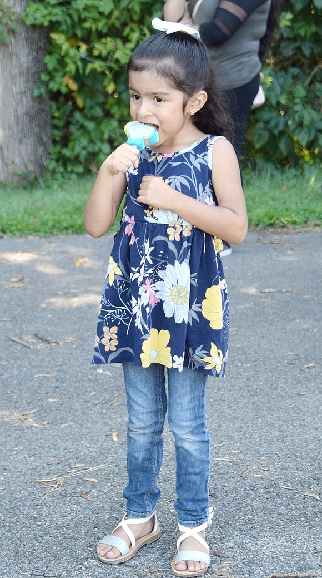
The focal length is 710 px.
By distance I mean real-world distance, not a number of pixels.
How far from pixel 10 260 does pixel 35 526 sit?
3.05m

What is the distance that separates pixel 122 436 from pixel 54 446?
0.86 feet

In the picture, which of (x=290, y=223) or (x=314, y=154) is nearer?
(x=290, y=223)

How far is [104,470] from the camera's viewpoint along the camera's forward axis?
8.27 ft

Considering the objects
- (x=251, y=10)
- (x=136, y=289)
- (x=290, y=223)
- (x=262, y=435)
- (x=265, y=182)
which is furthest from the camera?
(x=265, y=182)

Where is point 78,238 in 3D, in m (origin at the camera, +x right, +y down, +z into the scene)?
(-0.64, -0.40, 5.57)

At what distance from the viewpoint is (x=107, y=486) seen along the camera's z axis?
2.43 meters

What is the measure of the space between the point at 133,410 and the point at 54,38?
5838 mm

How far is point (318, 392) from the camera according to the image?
3.11 metres

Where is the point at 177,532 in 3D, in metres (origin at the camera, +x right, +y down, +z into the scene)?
(0.05, 0.75, 2.19)

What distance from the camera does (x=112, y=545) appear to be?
2061 mm

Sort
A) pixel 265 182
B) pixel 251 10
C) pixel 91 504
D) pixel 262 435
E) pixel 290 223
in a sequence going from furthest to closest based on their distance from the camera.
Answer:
pixel 265 182 > pixel 290 223 > pixel 251 10 > pixel 262 435 > pixel 91 504

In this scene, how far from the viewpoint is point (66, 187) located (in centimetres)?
720

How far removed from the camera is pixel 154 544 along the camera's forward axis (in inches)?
84.7

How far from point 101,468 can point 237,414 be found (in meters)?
0.67

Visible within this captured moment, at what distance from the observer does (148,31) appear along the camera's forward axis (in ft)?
24.0

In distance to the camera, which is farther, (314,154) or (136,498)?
(314,154)

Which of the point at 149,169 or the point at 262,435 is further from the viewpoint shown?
the point at 262,435

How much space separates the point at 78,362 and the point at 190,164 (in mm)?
1741

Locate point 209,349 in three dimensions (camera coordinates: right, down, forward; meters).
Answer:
(0.13, 0.16, 1.95)

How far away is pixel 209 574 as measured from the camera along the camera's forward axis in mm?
1981

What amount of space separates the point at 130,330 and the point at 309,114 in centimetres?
571

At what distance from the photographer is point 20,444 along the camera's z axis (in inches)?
107
